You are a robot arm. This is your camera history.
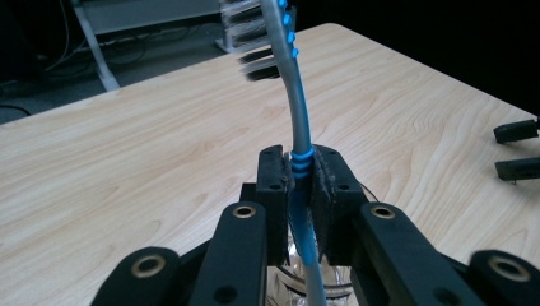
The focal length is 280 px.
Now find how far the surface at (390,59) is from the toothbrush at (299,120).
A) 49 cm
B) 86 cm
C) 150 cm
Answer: A)
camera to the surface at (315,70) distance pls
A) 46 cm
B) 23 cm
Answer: A)
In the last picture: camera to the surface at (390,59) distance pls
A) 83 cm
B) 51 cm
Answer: B)
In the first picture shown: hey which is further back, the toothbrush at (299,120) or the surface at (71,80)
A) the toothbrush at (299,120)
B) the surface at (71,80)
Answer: B)
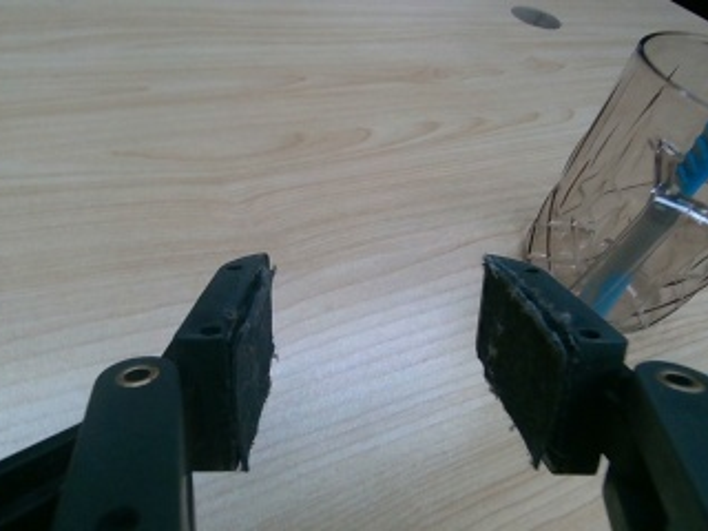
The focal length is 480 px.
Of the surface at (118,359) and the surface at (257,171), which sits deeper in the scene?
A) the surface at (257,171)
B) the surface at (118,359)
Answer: A)
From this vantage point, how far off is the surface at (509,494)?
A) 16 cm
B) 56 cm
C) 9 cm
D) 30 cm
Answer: A)
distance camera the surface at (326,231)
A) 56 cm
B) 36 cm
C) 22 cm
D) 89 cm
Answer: C)
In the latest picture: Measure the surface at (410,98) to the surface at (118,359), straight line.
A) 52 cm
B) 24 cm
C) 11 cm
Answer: B)
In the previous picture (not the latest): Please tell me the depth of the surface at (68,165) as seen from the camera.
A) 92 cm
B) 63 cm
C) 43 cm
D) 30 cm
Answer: D)
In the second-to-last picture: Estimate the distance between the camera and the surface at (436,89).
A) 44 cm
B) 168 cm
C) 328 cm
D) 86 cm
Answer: A)
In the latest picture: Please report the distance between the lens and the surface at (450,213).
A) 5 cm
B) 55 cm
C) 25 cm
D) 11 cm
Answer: C)
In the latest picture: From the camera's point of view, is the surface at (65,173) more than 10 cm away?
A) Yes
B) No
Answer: A)
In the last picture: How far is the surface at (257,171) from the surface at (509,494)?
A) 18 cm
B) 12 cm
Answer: A)
